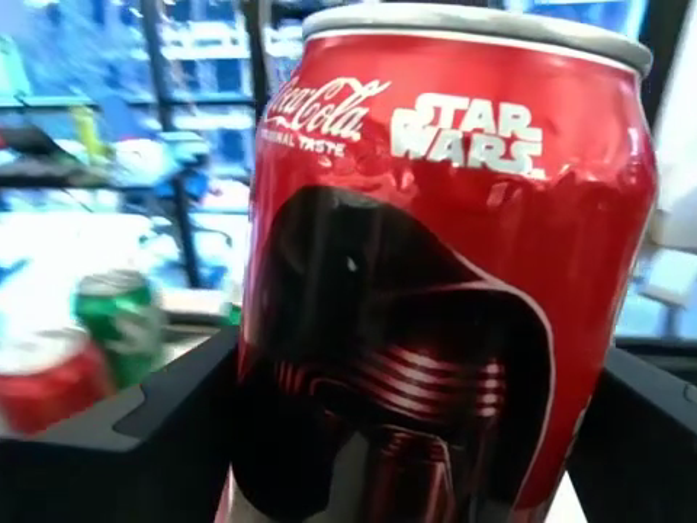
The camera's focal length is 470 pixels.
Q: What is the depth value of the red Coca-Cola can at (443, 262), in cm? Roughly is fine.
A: About 6 cm
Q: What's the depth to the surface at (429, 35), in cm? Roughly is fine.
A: About 7 cm
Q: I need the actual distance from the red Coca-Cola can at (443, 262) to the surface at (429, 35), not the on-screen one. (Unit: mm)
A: About 31 mm
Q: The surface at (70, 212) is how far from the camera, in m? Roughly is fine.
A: About 3.42 m
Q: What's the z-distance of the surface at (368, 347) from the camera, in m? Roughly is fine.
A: About 0.07 m
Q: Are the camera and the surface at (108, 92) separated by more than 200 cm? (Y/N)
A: Y
